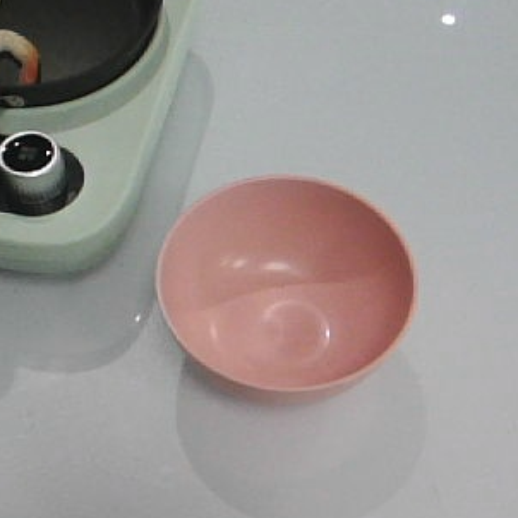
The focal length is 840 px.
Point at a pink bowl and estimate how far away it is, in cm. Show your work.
Pixel: (283, 277)
Endpoints: (156, 284), (415, 284)
Apparent span = 415 - 156 = 259 px
Physical span ≈ 13.4 cm
Depth = focal length * physical span / apparent span = 840 * 13.4 / 259 = 43.5 cm
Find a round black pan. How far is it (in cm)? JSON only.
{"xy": [88, 38], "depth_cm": 51.4}
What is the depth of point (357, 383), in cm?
42.9
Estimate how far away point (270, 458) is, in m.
0.447
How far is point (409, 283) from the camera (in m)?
0.439
